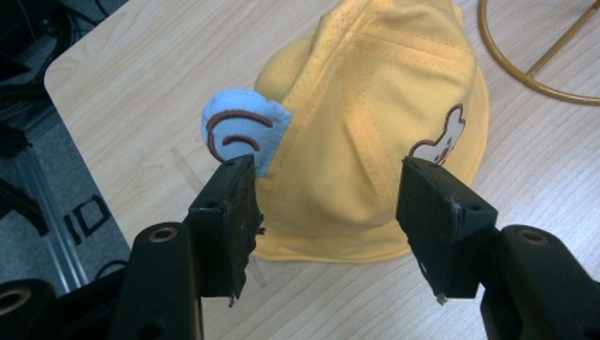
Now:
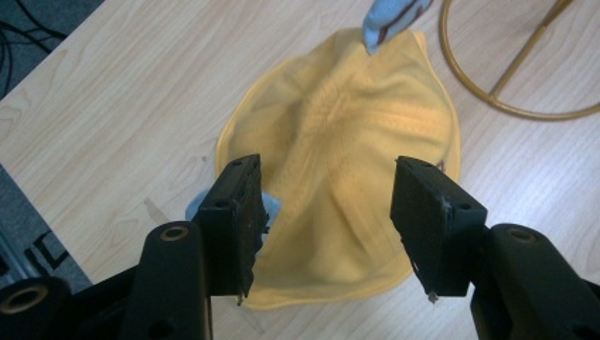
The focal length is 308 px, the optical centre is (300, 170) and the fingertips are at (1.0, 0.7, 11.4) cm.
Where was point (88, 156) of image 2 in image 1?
[128, 105]
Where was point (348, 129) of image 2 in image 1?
[367, 58]
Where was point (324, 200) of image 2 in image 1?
[336, 128]
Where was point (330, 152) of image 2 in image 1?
[347, 78]
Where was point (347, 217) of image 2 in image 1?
[357, 147]
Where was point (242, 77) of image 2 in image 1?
[278, 43]
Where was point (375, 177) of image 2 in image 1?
[390, 113]
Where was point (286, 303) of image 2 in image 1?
[292, 258]
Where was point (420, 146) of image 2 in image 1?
[440, 84]
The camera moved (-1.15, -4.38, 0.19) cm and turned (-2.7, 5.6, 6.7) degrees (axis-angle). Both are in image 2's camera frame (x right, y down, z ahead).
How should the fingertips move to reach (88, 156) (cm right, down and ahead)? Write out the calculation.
Match in image 1: (128, 105)
Lens distortion: small
Without the rotation = (128, 105) rotated by (2.7, -5.6, -6.7) degrees = (76, 109)
Parallax in y = 109 - 156 = -47 px
Pixels from centre = 109 - 170 = -61 px
Depth = (focal length × move down - pixels from centre × move ahead) / parallax = (308 × (-4.38) - (-61) × 0.19) / (-47) = (-1349.04 - (-11.59)) / (-47) = -1337.45 / (-47) = 28.5 cm
Right of the camera ≈ -19.8 cm
Down from the camera ≈ -1.3 cm
Offset = (right, down, depth) - fingertips = (-19.8, -1.3, 28.5) - (1.0, 0.7, 11.4) = (-20.8, -2.0, 17.1) cm
Between the fingers? no
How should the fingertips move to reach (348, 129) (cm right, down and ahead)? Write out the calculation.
Match in image 1: (367, 58)
Lens distortion: small
Without the rotation = (367, 58) rotated by (2.7, -5.6, -6.7) degrees = (323, 38)
Parallax in y = 38 - 129 = -91 px
Pixels from centre = 38 - 170 = -132 px
Depth = (focal length × move down - pixels from centre × move ahead) / parallax = (308 × (-4.38) - (-132) × 0.19) / (-91) = (-1349.04 - (-25.08)) / (-91) = -1323.96 / (-91) = 14.5 cm
Right of the camera = (x - centre x) × depth / focal length = (348 - 300) × 14.5 / 308 = 2.3 cm
Down from the camera = (y - centre y) × depth / focal length = (129 - 170) × 14.5 / 308 = -1.9 cm
Offset = (right, down, depth) - fingertips = (2.3, -1.9, 14.5) - (1.0, 0.7, 11.4) = (1.3, -2.6, 3.1) cm
Between the fingers? no
